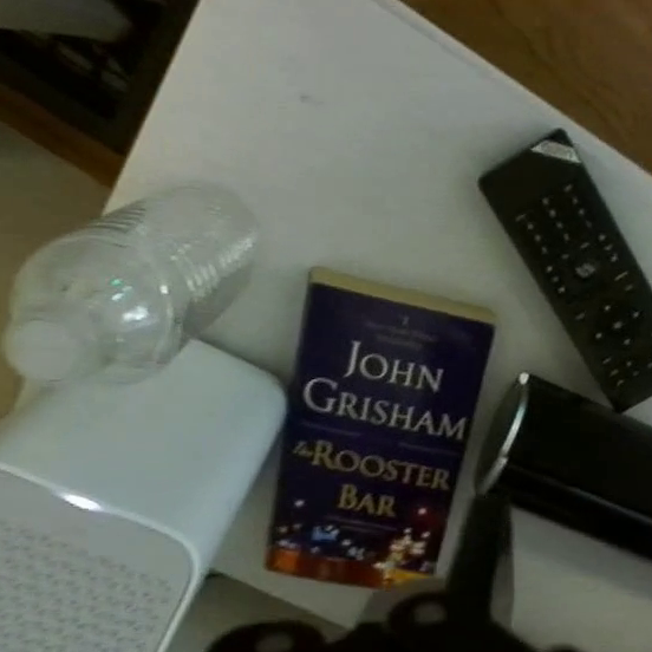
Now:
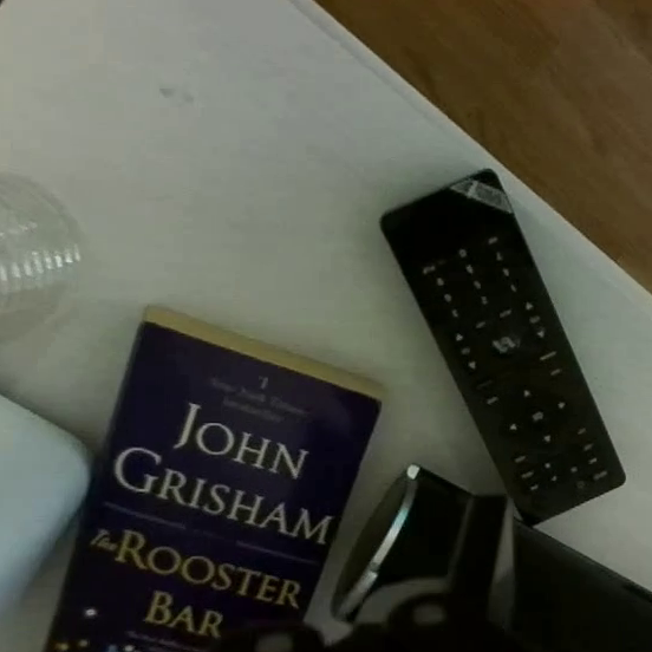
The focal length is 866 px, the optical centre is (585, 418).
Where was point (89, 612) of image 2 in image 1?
[298, 503]
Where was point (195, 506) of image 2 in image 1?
[365, 418]
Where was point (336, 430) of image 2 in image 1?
[462, 351]
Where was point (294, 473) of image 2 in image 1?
[435, 387]
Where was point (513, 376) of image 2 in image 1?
[595, 295]
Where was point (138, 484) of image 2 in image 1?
[322, 406]
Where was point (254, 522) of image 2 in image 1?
[409, 427]
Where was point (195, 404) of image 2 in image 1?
[356, 341]
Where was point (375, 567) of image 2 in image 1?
[504, 454]
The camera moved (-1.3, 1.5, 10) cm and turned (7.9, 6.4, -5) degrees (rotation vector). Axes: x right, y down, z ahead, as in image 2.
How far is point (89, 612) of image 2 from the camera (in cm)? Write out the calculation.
Match in image 1: (298, 503)
Lens distortion: small
With the camera's turn undone = (298, 503) rotated by (-7.9, -6.4, 5) degrees = (166, 601)
Disparity in x = 166 - 89 = 77 px
Pixels from centre = 166 - 585 = -419 px
Depth = (focal length * move right - pixels from centre * move ahead) / disparity = (866 * (-1.3) - (-419) * 10) / 77 = (-1125.8 - (-4190)) / 77 = 3064.2 / 77 = 39.8 cm
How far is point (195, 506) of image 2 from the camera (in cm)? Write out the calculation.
Match in image 1: (365, 418)
Lens distortion: small
With the camera's turn undone = (365, 418) rotated by (-7.9, -6.4, 5) degrees = (252, 516)
Disparity in x = 252 - 195 = 57 px
Pixels from centre = 252 - 585 = -333 px
Depth = (focal length * move right - pixels from centre * move ahead) / disparity = (866 * (-1.3) - (-333) * 10) / 57 = (-1125.8 - (-3330)) / 57 = 2204.2 / 57 = 38.7 cm
